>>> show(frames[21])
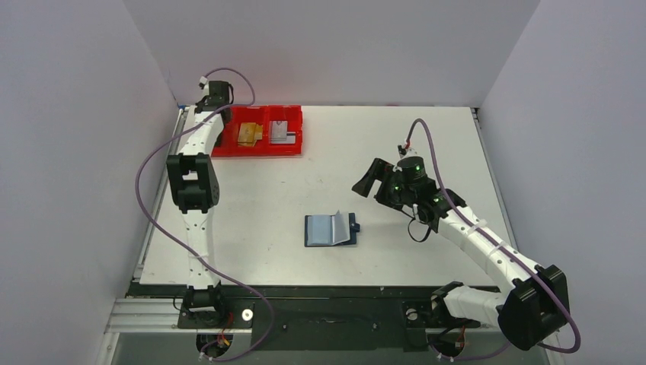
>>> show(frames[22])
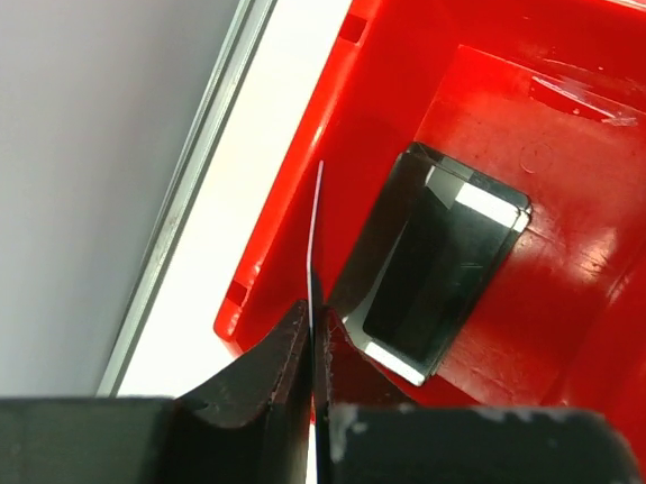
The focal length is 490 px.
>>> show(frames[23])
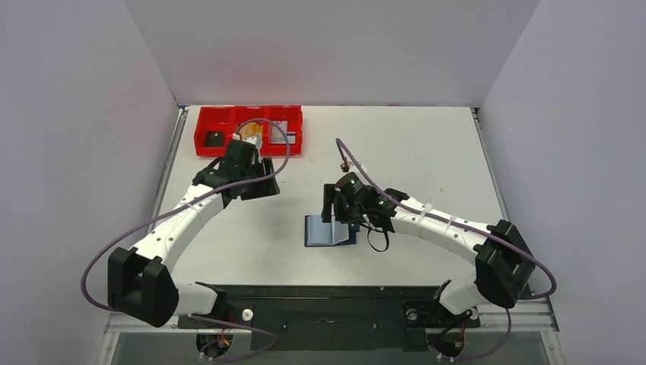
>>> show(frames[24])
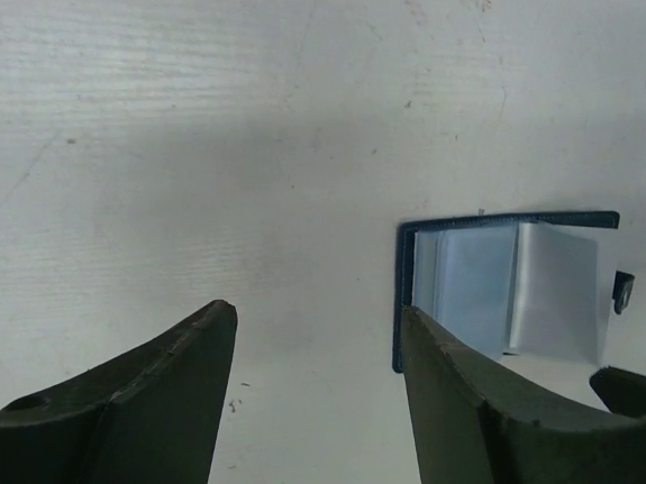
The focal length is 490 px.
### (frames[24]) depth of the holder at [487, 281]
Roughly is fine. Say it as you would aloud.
thirty-one centimetres

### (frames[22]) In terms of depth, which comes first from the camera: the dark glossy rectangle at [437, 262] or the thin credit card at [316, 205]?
the thin credit card

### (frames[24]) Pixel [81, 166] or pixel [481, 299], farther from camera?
pixel [481, 299]

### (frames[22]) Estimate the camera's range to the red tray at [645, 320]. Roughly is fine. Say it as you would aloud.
thirteen centimetres

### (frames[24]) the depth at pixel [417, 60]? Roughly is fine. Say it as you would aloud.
twenty-eight centimetres

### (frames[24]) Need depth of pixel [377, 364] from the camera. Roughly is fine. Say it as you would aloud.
thirty-two centimetres

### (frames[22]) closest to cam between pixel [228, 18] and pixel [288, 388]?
pixel [288, 388]

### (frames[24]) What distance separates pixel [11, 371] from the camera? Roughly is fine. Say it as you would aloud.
twenty-six centimetres

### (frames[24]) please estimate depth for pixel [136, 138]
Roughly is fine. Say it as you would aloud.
twenty-five centimetres

